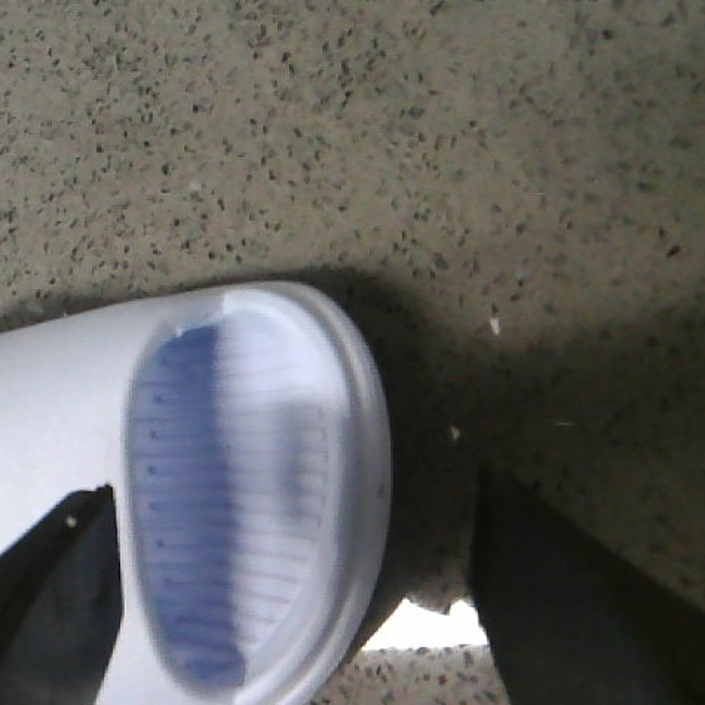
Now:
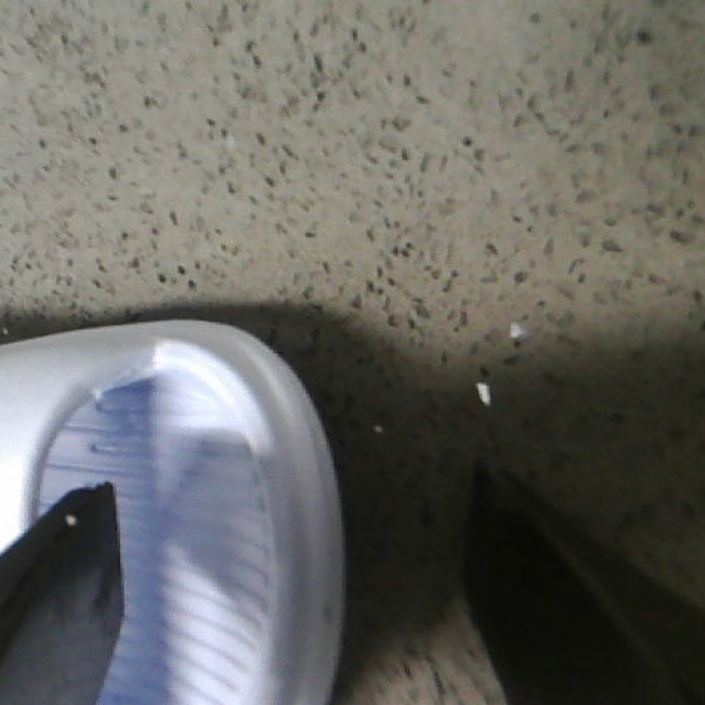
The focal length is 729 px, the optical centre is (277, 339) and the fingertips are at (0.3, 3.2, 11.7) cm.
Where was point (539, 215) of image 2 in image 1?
[533, 178]
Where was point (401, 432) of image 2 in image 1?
[426, 366]
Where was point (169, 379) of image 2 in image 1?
[237, 321]
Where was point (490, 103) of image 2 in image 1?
[489, 91]
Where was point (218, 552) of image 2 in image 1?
[280, 467]
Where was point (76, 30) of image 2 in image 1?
[129, 51]
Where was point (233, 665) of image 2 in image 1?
[292, 561]
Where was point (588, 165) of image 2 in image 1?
[570, 135]
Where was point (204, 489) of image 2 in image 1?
[271, 415]
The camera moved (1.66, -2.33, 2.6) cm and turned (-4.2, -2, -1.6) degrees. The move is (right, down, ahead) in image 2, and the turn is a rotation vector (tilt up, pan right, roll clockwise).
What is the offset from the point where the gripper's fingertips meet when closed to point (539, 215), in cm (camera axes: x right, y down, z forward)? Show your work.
In image 1: (533, 178)
Lens distortion: small
Without the rotation = (533, 178) rotated by (4.2, 2, 1.6) degrees = (572, 126)
Parallax in y = 126 - 215 = -89 px
Pixels from centre = 126 - 339 = -213 px
Depth = (focal length × move down - pixels from centre × move ahead) / parallax = (729 × (-2.33) - (-213) × 2.6) / (-89) = (-1698.57 - (-553.8)) / (-89) = -1144.77 / (-89) = 12.9 cm
Right of the camera = (x - centre x) × depth / focal length = (539 - 277) × 12.9 / 729 = 4.6 cm
Down from the camera = (y - centre y) × depth / focal length = (215 - 339) × 12.9 / 729 = -2.2 cm
From the fingertips = (right, down, depth) - fingertips = (4.6, -2.2, 12.9) - (0.3, 3.2, 11.7) = (4.3, -5.4, 1.2) cm
If I closed now, would that point be between the fingertips? no
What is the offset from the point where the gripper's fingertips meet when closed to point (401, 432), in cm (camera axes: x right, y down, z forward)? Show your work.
In image 1: (426, 366)
Lens distortion: small
Without the rotation = (426, 366) rotated by (4.2, 2, 1.6) degrees = (453, 317)
Parallax in y = 317 - 432 = -115 px
Pixels from centre = 317 - 339 = -22 px
Depth = (focal length × move down - pixels from centre × move ahead) / parallax = (729 × (-2.33) - (-22) × 2.6) / (-115) = (-1698.57 - (-57.2)) / (-115) = -1641.37 / (-115) = 14.3 cm
Right of the camera = (x - centre x) × depth / focal length = (401 - 277) × 14.3 / 729 = 2.4 cm
Down from the camera = (y - centre y) × depth / focal length = (432 - 339) × 14.3 / 729 = 1.8 cm
From the fingertips = (right, down, depth) - fingertips = (2.4, 1.8, 14.3) - (0.3, 3.2, 11.7) = (2.1, -1.4, 2.6) cm
If I closed now, would that point be between the fingertips? no
